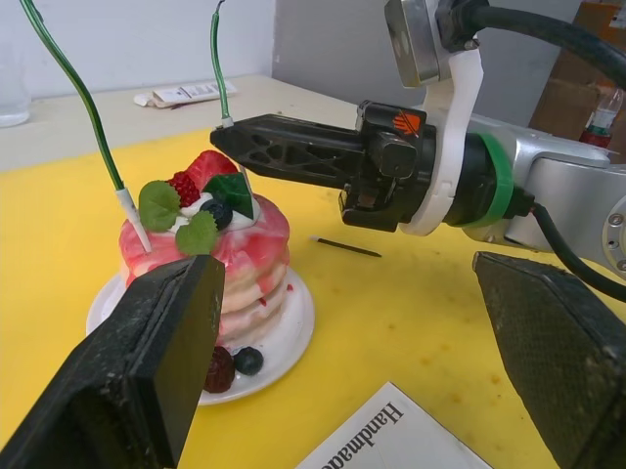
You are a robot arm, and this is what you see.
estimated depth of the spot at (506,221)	7.4 inches
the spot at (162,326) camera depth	2.5 inches
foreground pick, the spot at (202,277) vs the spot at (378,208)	The spot at (202,277)
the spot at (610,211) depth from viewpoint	6.5 inches
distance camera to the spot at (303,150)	7.0 inches
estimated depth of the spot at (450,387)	8.0 inches
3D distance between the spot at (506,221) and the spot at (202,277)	6.2 inches
